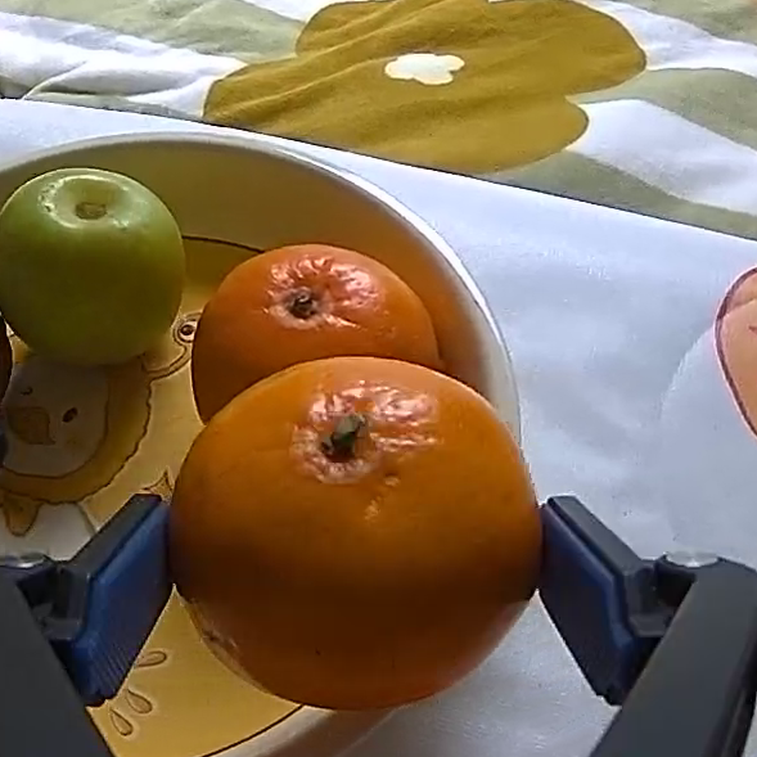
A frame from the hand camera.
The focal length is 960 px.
Operator: Depth estimate for the orange seen at (351, 514), please.
[1] 0.184 meters
[2] 0.285 meters
[3] 0.442 meters
[4] 0.119 meters
Robot: 4
Operator: Tell me the width of the orange seen at (351, 514) in the real world.
[1] 0.050 meters
[2] 0.023 meters
Robot: 1
Operator: Estimate the true distance between the green apple seen at (88, 253) and the orange seen at (351, 514).
[1] 0.032 meters
[2] 0.066 meters
[3] 0.016 meters
[4] 0.136 meters
Robot: 4
